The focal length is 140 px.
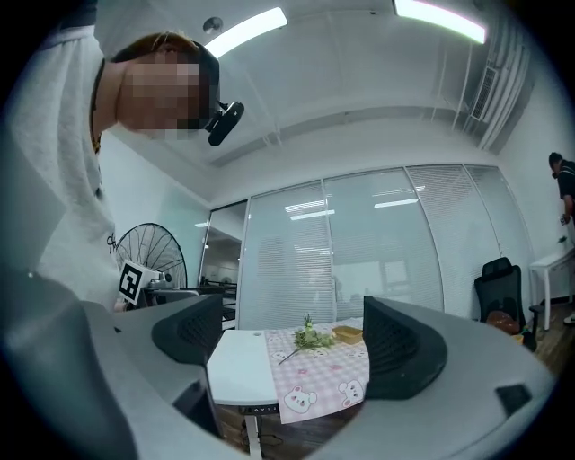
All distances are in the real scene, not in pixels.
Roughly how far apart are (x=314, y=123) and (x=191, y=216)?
8.217ft

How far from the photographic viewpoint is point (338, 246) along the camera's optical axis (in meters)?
1.323

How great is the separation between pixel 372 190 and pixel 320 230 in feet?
2.496

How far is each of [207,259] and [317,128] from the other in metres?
2.865

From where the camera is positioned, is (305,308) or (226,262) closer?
(305,308)

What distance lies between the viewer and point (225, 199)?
2161 millimetres

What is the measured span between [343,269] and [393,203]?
35.35 inches

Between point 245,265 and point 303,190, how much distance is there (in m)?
1.192

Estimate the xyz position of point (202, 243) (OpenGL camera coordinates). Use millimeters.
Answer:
(-1459, -221, -2054)

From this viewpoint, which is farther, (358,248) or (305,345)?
(358,248)

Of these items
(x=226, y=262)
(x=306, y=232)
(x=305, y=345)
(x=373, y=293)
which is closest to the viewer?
(x=305, y=345)

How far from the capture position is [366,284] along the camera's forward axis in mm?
1112

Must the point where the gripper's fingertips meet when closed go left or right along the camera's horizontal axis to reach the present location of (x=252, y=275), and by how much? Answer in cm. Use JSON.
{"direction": "left", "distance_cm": 42.9}

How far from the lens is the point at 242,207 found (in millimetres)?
2028

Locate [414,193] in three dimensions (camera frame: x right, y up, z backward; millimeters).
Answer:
(1402, 417, -1183)

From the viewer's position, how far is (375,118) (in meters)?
1.650

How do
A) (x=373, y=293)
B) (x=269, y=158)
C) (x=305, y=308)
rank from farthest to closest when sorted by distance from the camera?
(x=269, y=158) → (x=305, y=308) → (x=373, y=293)

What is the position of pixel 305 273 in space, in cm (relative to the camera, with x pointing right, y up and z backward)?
(16.6, -43.8, -135.0)

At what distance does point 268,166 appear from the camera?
81.43 inches

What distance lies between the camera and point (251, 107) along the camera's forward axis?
156.1cm

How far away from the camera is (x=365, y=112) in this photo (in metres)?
1.609

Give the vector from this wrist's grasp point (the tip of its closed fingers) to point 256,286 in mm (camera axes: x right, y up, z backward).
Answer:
(-374, -586, -1375)

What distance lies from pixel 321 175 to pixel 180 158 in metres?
2.247

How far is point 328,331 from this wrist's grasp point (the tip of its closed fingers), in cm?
88.0

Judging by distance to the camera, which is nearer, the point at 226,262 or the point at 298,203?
the point at 298,203

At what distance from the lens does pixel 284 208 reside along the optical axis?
171.2cm

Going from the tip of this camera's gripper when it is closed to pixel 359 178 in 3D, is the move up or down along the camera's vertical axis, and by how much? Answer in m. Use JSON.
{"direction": "up", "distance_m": 0.688}
